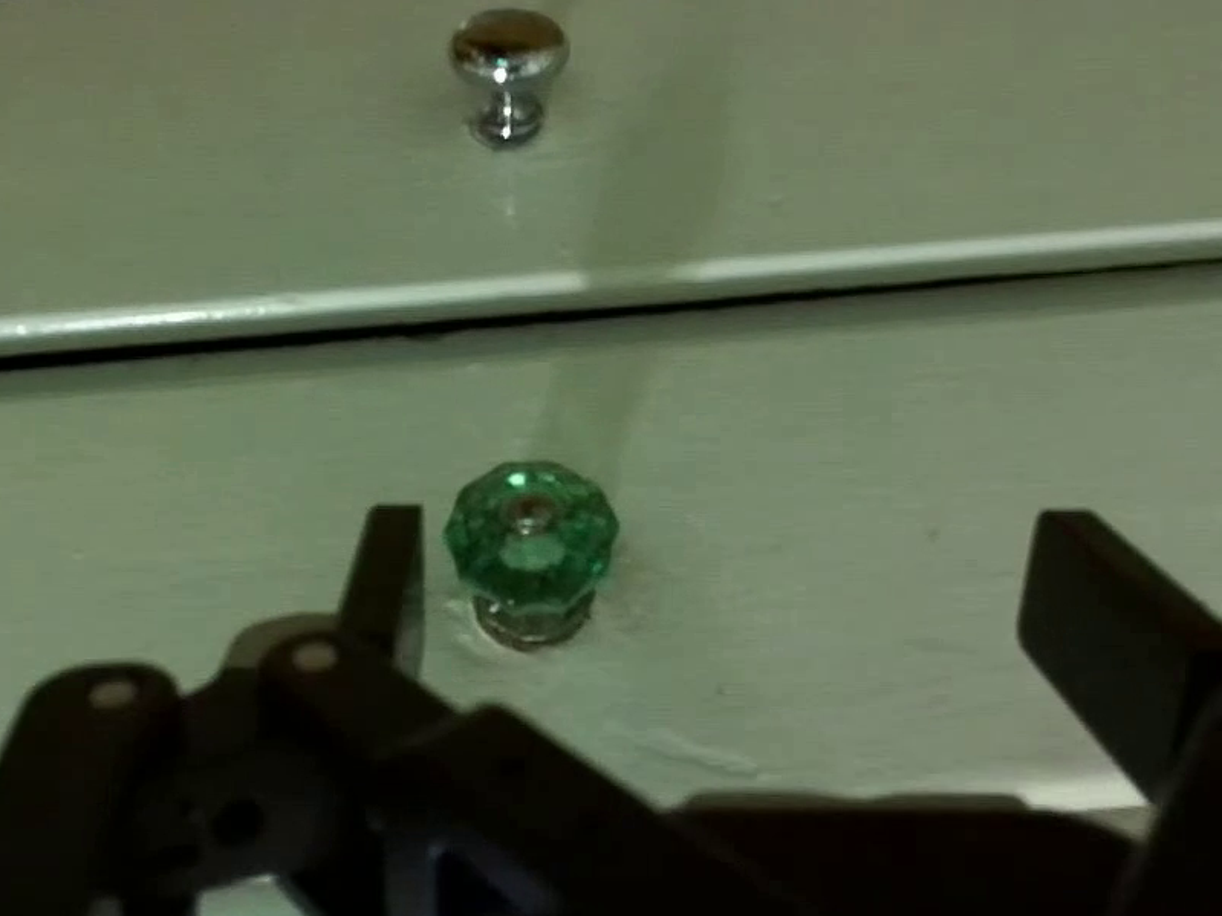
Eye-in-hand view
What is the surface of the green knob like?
Faceted, like cut glass.
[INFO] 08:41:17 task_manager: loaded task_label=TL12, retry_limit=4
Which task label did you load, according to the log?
The log says I loaded task label TL12.
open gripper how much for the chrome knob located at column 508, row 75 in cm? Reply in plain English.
A grasp on the chrome knob located at column 508, row 75 requires a jaw opening of about 2.5 centimetres.
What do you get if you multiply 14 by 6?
Multiplying 14 by 6 gives 84.
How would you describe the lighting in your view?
Dim, with a greenish tint.
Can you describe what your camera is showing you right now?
I see two pale painted panels that look like drawer fronts, separated by a dark gap. The upper one has a shiny metal knob and the lower one has a green, glass-like knob. My dark gripper fingers are open on either side of the lower part of the view.
